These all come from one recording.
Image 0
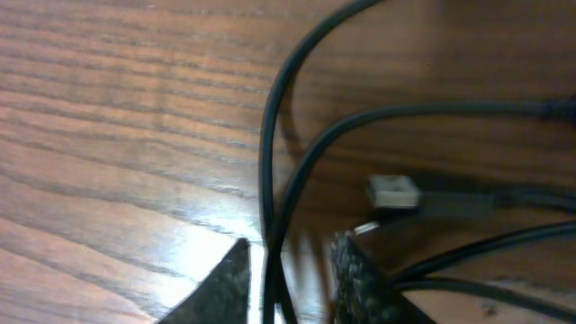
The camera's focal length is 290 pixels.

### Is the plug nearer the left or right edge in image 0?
Right.

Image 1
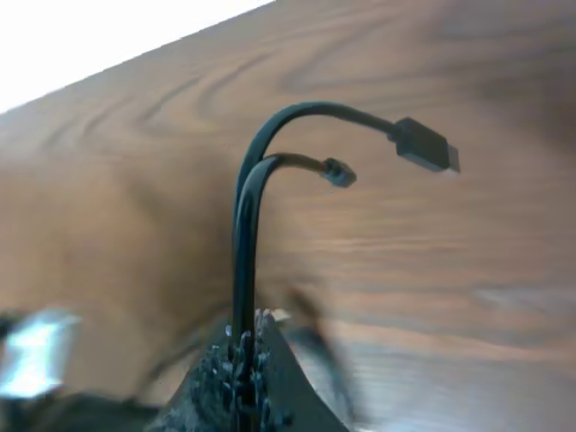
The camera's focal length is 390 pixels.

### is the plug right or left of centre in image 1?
Right.

